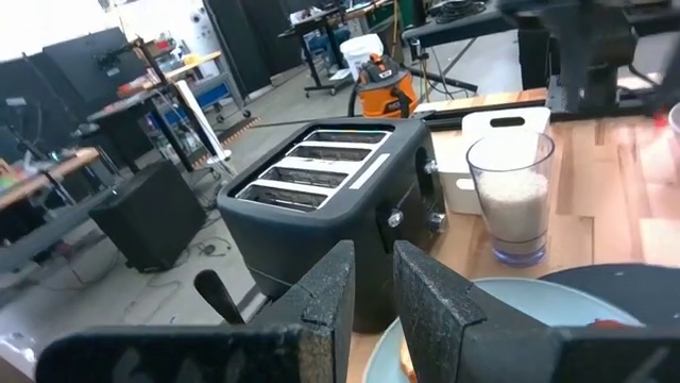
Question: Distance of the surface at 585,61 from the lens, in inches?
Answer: 10.0

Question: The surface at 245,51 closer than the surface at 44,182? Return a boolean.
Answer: false

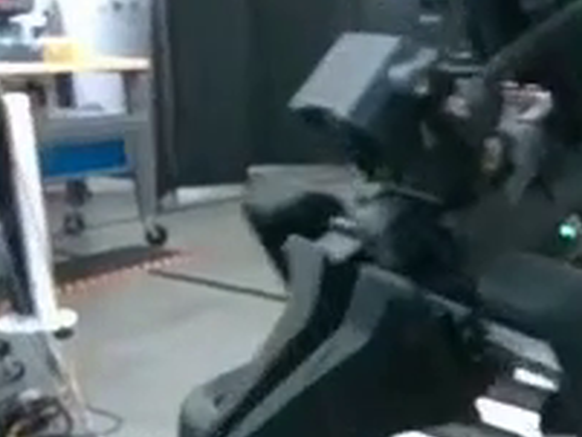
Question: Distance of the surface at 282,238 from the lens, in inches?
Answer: 14.2

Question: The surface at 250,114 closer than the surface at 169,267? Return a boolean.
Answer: false

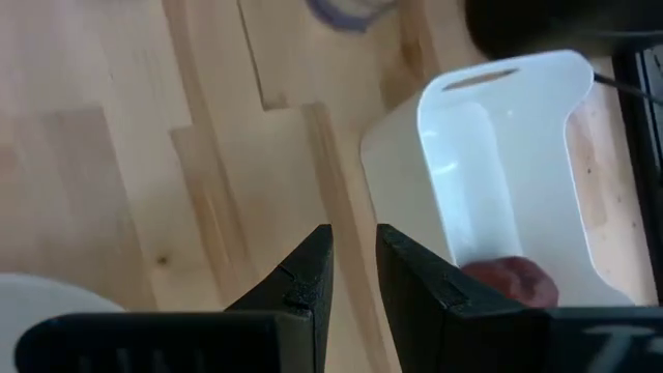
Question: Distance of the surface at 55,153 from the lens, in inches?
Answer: 7.2

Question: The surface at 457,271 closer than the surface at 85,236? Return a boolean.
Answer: true

